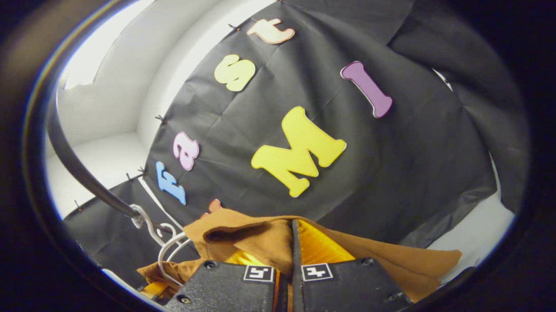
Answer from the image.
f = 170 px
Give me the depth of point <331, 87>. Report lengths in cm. ~64.4 centimeters
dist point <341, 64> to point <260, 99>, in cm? ~43.9 centimeters
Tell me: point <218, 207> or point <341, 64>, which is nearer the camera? point <341, 64>
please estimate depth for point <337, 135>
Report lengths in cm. ~66.3 centimeters
